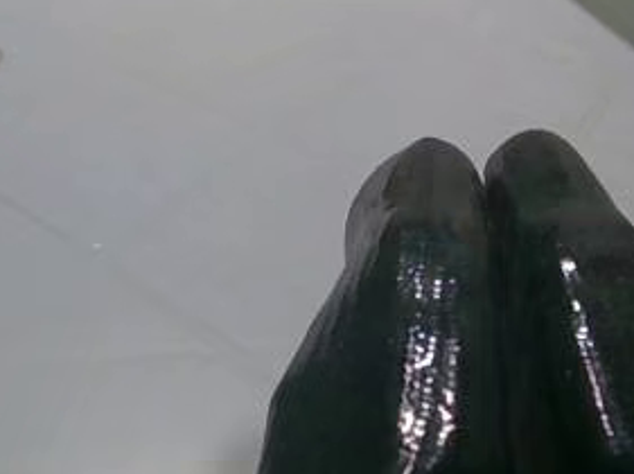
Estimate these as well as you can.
Relative to the camera, pixel x=377, y=59 sits at a depth of four hundred ninety-seven millimetres.
Looking through the camera, pixel x=125, y=380 is about two hundred seventy-one millimetres away.
Pixel x=134, y=253 appears at a camera distance of three hundred twenty-four millimetres.
Judging by eye, pixel x=312, y=75 is four hundred seventy-one millimetres from the camera.
The z-distance from the camera to pixel x=391, y=93 is four hundred fifty-nine millimetres.
Between pixel x=122, y=378 and pixel x=23, y=93, the one lying at greater depth is pixel x=23, y=93.
